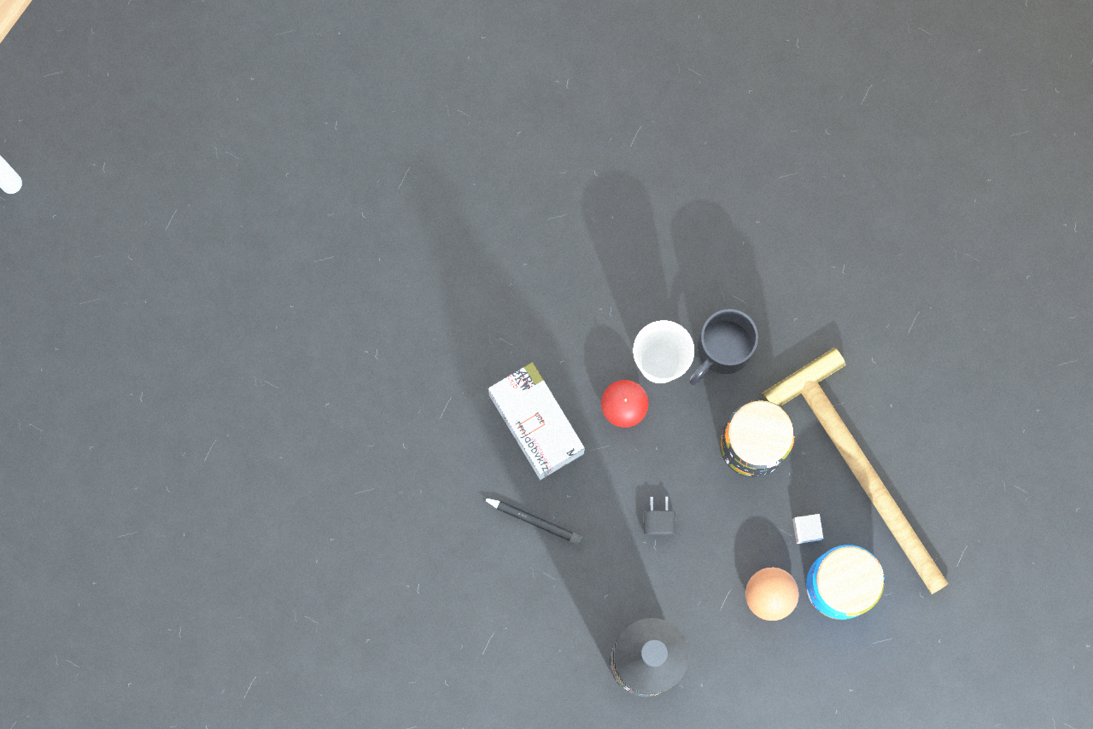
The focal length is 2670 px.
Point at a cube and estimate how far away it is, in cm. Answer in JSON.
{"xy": [808, 528], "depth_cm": 336.0}
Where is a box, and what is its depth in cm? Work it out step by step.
Pixel: (536, 421)
Edges: (509, 375), (563, 465)
Span in pixels = √((563 − 509)² + (465 − 375)²) = 105 px
Real span ≈ 13.2 cm
Depth = focal length × real span / span in pixels = 2670 × 13.2 / 105 = 335.7 cm
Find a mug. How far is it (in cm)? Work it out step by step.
Pixel: (726, 343)
Edges: (697, 343), (751, 355)
Span in pixels = √((751 − 697)² + (355 − 343)²) = 55 px
Real span ≈ 7.1 cm
Depth = focal length × real span / span in pixels = 2670 × 7.1 / 55 = 344.7 cm
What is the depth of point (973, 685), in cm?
336.3
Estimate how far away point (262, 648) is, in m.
3.369
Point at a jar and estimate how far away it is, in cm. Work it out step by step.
Pixel: (756, 438)
Edges: (726, 423), (787, 454)
Span in pixels = √((787 − 726)² + (454 − 423)²) = 68 px
Real span ≈ 8.4 cm
Depth = focal length × real span / span in pixels = 2670 × 8.4 / 68 = 329.8 cm
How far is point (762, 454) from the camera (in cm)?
327.3
